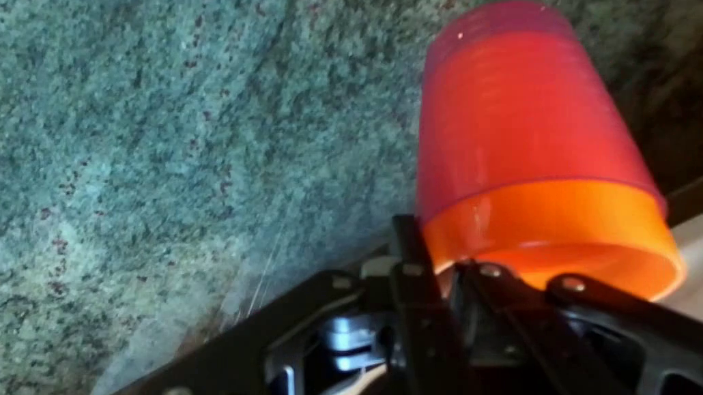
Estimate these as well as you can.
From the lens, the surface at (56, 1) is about 27.6cm away.
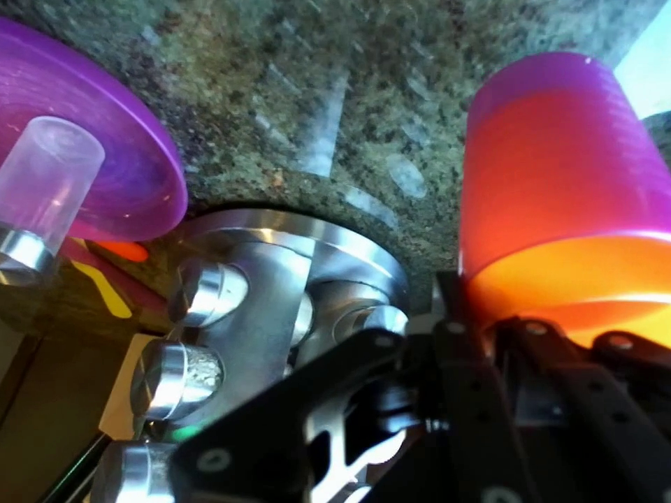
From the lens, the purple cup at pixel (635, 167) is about 14.2cm away.
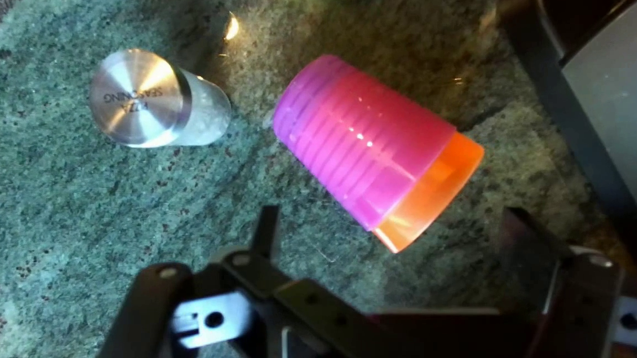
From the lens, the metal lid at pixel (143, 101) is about 18.2cm away.
